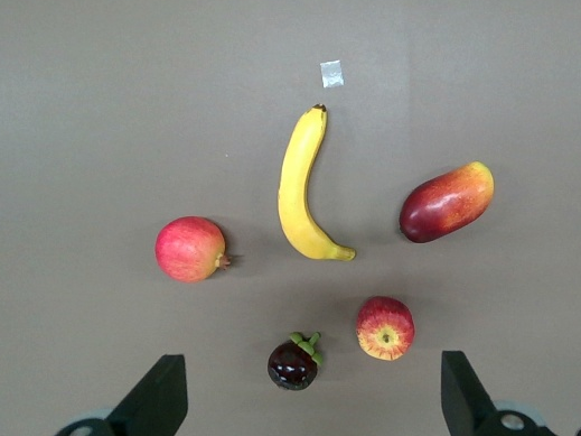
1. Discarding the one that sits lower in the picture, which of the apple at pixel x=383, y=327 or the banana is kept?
the banana
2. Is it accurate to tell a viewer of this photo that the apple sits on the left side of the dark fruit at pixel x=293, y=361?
no
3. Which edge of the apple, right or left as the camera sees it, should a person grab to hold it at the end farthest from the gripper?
right
